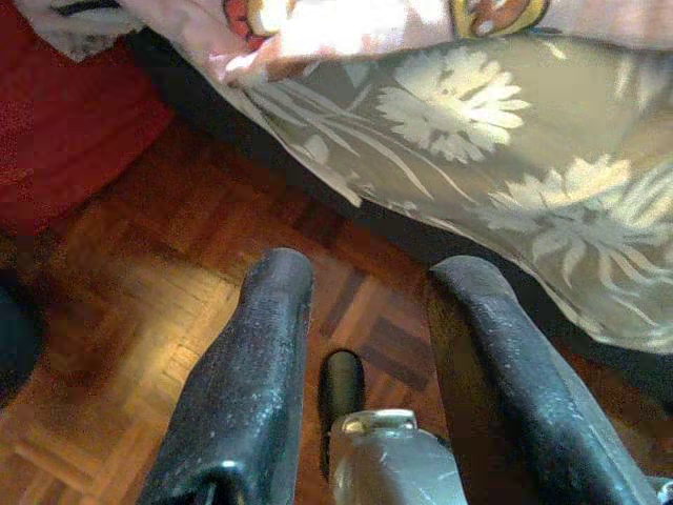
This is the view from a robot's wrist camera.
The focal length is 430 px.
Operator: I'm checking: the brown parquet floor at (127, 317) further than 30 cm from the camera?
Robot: yes
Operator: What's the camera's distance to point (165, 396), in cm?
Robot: around 65.5 cm
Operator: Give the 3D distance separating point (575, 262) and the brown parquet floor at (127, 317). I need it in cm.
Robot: around 62.9 cm
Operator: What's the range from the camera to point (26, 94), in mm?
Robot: around 499 mm
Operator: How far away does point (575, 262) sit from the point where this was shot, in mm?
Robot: around 399 mm
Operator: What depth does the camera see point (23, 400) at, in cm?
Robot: around 64.2 cm
